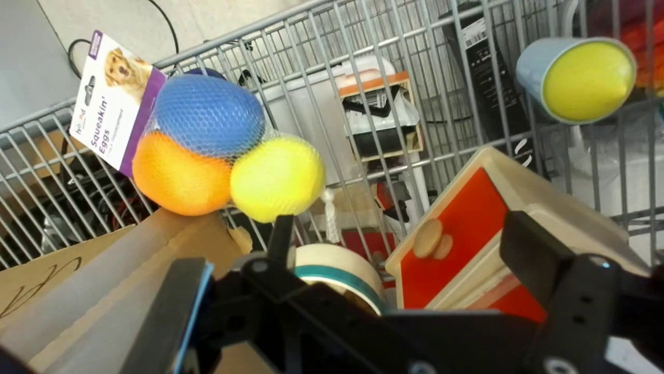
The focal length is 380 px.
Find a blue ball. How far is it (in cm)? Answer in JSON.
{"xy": [208, 112], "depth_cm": 27.1}
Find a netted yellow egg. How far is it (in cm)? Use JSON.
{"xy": [277, 174], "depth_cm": 28.9}
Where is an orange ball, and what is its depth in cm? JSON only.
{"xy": [183, 178], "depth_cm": 29.8}
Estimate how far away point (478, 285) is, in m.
0.225
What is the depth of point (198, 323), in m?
0.096
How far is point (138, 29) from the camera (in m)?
1.004
